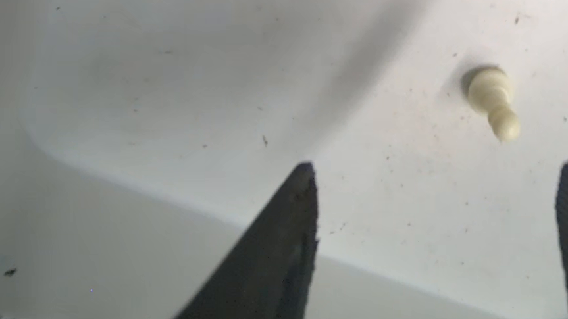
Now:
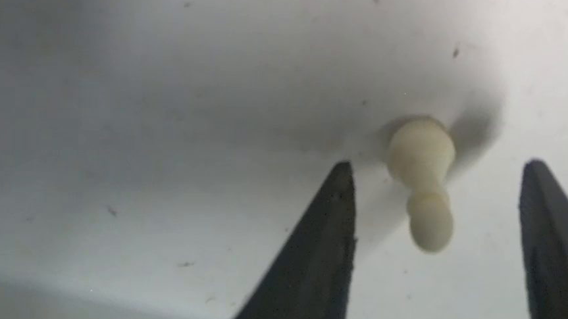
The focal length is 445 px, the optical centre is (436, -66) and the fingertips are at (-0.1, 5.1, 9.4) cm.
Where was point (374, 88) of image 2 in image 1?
[463, 44]
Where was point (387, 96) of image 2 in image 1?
[471, 50]
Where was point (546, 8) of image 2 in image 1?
out of view
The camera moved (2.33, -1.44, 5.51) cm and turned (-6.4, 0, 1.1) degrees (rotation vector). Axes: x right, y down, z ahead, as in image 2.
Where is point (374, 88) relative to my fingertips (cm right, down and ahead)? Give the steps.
Match in image 1: (463, 44)
Lens distortion: small
Without the rotation = (463, 44) rotated by (6.4, 0, -1.1) degrees = (464, -8)
Parallax in y = -8 - 88 = -96 px
Pixels from centre = -8 - (-66) = 58 px
Depth = (focal length * move down - pixels from centre * move ahead) / parallax = (445 * (-1.44) - 58 * 5.51) / (-96) = (-640.8 - 319.58) / (-96) = -960.38 / (-96) = 10.0 cm
Right of the camera: about -1.4 cm
Down from the camera: about 3.2 cm
Offset = (right, down, depth) - fingertips = (-1.4, 3.2, 10.0) - (-0.1, 5.1, 9.4) = (-1.3, -1.9, 0.6) cm
Would closing now pinch that exact spot? maybe
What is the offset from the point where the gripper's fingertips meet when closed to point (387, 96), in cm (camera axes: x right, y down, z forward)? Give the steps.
Match in image 1: (471, 50)
Lens distortion: small
Without the rotation = (471, 50) rotated by (6.4, 0, -1.1) degrees = (472, -2)
Parallax in y = -2 - 96 = -98 px
Pixels from centre = -2 - (-66) = 64 px
Depth = (focal length * move down - pixels from centre * move ahead) / parallax = (445 * (-1.44) - 64 * 5.51) / (-98) = (-640.8 - 352.64) / (-98) = -993.44 / (-98) = 10.1 cm
Right of the camera: about -1.1 cm
Down from the camera: about 3.4 cm
Offset = (right, down, depth) - fingertips = (-1.1, 3.4, 10.1) - (-0.1, 5.1, 9.4) = (-1.0, -1.7, 0.7) cm
Would closing now pinch that exact spot? maybe
